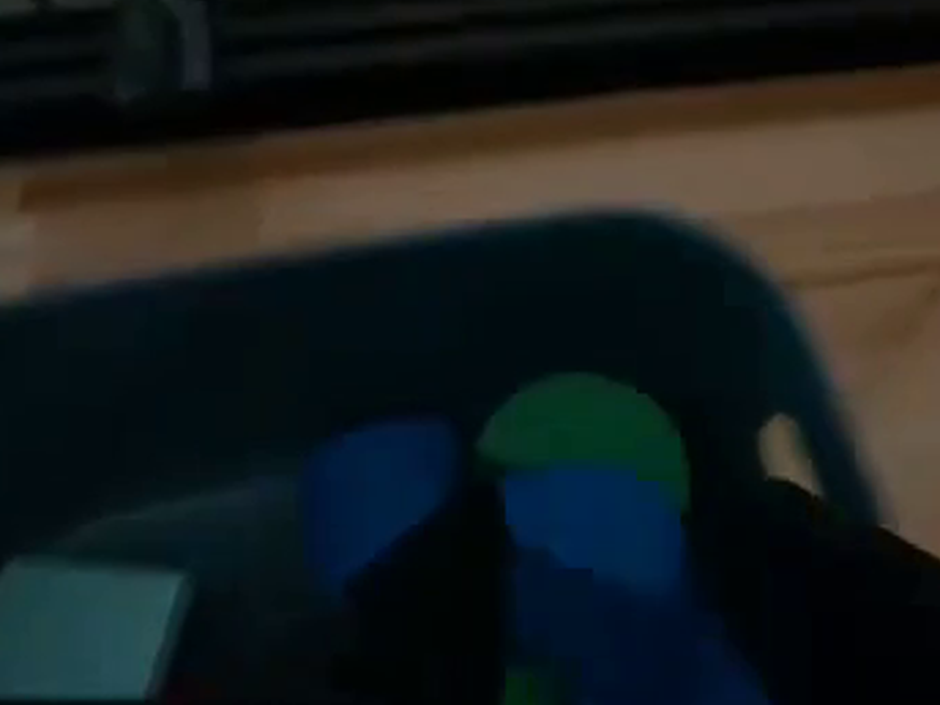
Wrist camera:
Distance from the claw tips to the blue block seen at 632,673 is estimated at 4 centimeters.
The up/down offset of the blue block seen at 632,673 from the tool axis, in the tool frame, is 3 centimeters down.
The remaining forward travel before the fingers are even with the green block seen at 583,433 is 4 centimeters.
